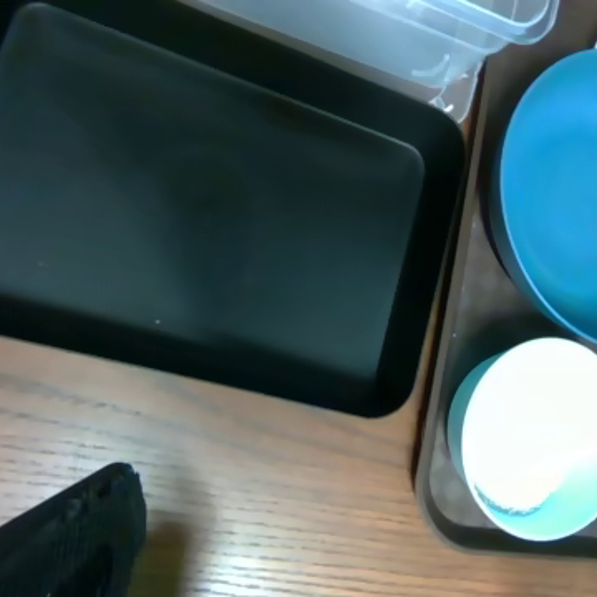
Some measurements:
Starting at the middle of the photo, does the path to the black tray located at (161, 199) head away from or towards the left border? towards
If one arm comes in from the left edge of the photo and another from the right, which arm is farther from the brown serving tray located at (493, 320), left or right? left
